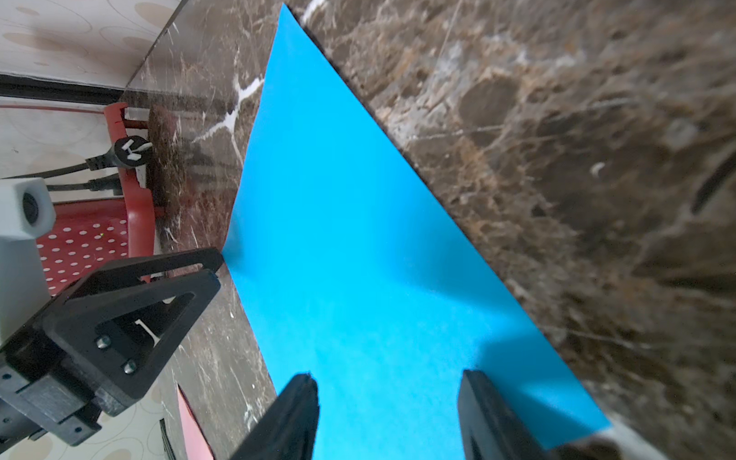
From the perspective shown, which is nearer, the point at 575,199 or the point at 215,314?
the point at 575,199

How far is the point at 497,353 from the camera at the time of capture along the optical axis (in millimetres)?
90

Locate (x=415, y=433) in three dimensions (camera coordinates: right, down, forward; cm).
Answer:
(1.9, 7.3, 12.1)

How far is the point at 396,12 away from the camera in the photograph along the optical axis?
0.10 metres

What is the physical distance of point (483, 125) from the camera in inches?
3.27

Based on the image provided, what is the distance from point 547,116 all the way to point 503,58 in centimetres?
1.9

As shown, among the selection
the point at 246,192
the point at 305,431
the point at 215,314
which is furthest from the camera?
the point at 215,314

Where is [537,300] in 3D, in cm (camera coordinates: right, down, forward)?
(4.5, 1.7, 8.0)

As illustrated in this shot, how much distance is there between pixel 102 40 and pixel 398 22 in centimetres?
51.1

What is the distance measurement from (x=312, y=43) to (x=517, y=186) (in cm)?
10.8

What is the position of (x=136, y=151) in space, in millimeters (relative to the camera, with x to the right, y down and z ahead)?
(-267, -86, 369)

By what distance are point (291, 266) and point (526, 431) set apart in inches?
5.35

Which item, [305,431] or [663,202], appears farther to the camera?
[305,431]

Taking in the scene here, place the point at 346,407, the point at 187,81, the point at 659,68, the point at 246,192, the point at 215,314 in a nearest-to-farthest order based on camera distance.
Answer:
the point at 659,68, the point at 346,407, the point at 246,192, the point at 187,81, the point at 215,314

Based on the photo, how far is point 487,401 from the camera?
0.08 meters

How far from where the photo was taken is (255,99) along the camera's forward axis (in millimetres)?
184

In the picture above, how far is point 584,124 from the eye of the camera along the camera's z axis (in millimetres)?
65

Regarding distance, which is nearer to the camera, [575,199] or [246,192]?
[575,199]

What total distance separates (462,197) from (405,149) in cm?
2.7

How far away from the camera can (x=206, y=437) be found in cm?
41.9

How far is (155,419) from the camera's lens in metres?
0.81

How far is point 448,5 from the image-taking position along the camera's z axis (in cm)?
8.5

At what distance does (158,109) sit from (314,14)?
32.7 centimetres
